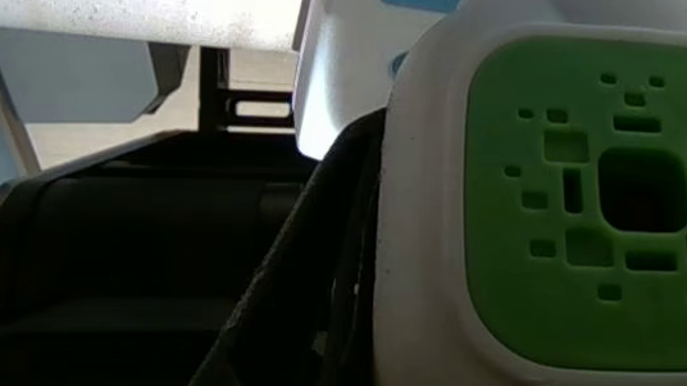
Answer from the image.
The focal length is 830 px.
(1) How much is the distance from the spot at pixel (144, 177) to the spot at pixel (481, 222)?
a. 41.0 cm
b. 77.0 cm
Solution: a
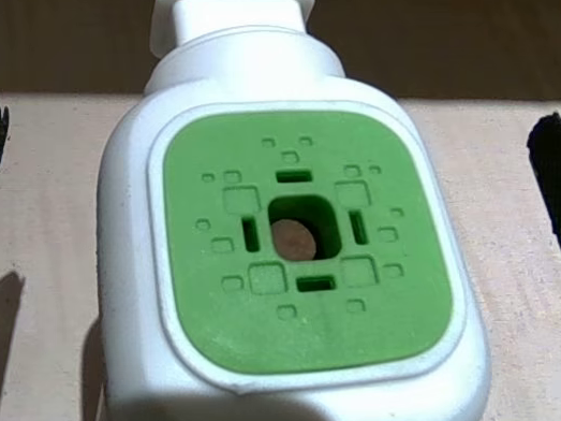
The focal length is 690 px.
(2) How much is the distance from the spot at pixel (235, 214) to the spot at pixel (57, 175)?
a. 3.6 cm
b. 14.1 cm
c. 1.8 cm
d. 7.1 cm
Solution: b
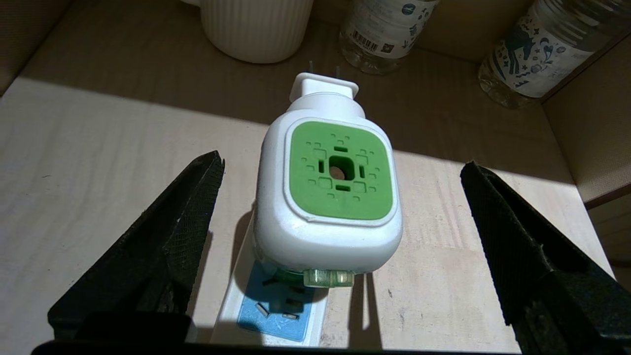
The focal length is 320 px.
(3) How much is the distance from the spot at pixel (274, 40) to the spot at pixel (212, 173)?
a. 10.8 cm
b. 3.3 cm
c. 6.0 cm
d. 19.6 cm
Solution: d
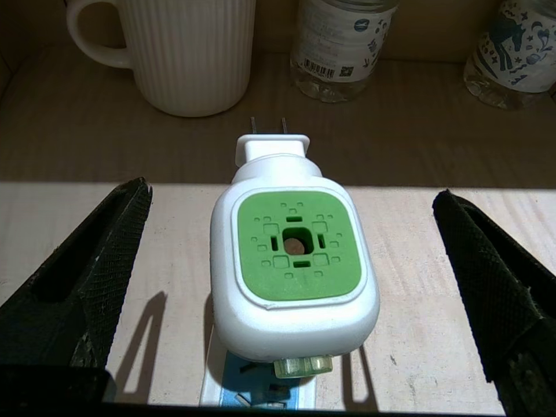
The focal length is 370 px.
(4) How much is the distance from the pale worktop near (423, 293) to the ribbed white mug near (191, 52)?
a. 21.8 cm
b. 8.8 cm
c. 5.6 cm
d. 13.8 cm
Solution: a
